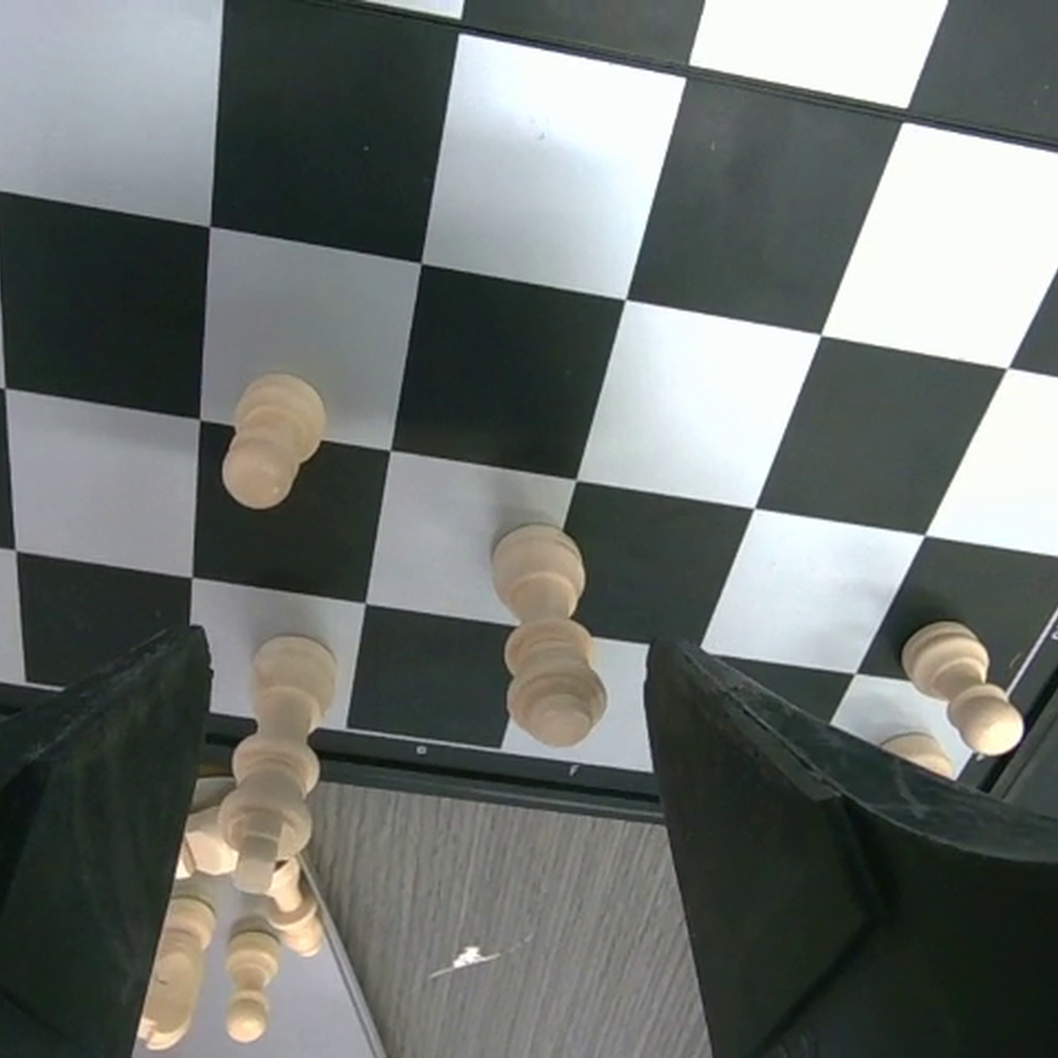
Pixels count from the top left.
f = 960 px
Q1. How wide is the toppled pawn seen at [281, 406] where the fingers would close on it? Answer in a sentence.
A1. The toppled pawn seen at [281, 406] is approximately 0.014 m in width.

Q2. At what distance from the camera does the toppled pawn seen at [281, 406] appear? Answer in a sentence.
A2. The estimated depth of the toppled pawn seen at [281, 406] from the camera is 0.165 m.

Q3. Give me the range from the camera to the board. Answer in a sentence.
A3. The distance between the lens and the board is 0.163 m.

Q4. I want to know how far the dozen pale beige wooden chessmen seen at [554, 695] is from the board seen at [754, 296]. Answer in a sentence.
A4. The vector from the dozen pale beige wooden chessmen seen at [554, 695] to the board seen at [754, 296] has a length of 0.077 m.

